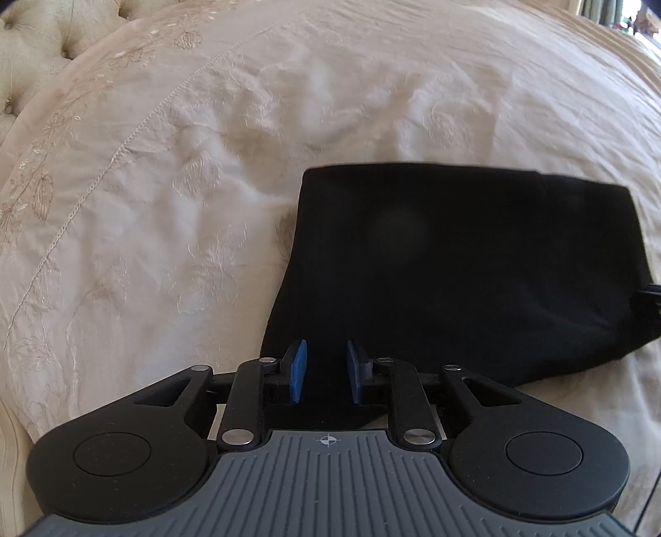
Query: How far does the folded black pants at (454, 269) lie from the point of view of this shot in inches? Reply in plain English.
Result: From the lens, the folded black pants at (454, 269) is about 6.6 inches away.
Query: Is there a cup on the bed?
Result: No, there is no cup in view.
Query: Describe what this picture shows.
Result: A gripper with two dark jaws is over a bed with a pale embroidered cover, where a piece of black fabric is laid out.
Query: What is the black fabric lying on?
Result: A bed with a cream embroidered cover
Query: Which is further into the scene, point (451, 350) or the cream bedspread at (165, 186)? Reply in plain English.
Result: Between point (451, 350) and the cream bedspread at (165, 186), the greater distance from the camera belongs to the cream bedspread at (165, 186).
